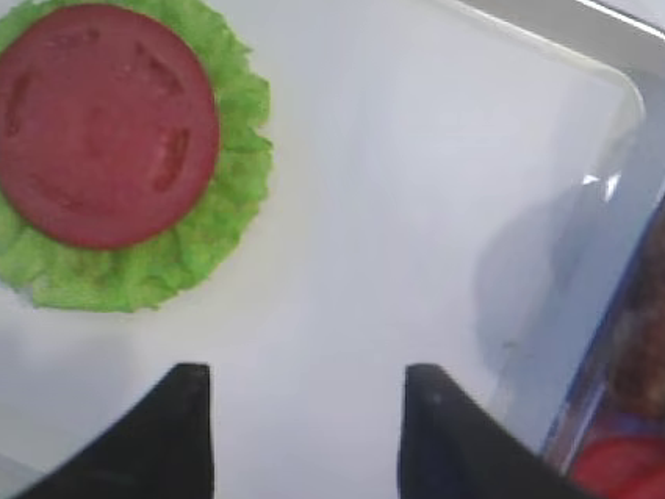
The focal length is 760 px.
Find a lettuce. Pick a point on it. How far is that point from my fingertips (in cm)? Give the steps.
Where the fingertips would meet: pixel (311, 475), depth ≈ 11.9 cm
Lettuce: pixel (60, 276), depth ≈ 27.0 cm
Forward = object depth - fingertip depth = 27.0 - 11.9 = 15.1 cm
Right of the fingertips ≈ -8.9 cm
Down from the fingertips ≈ -2.9 cm
Total distance = sqrt(forward^2 + right^2 + down^2) = sqrt(15.1^2 + (-8.9)^2 + (-2.9)^2) = 17.8 cm
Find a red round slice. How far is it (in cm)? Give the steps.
Position in the image: (97, 111)
Edge pixels: (46, 16), (154, 233)
Apparent span = sqrt((154 - 46)^2 + (233 - 16)^2) = 242 px
Physical span ≈ 8.3 cm
Distance from the camera = focal length * physical span / apparent span = 760 * 8.3 / 242 = 26.1 cm
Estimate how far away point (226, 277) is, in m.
0.294
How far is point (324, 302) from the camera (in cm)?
29.5
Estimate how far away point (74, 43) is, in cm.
26.3
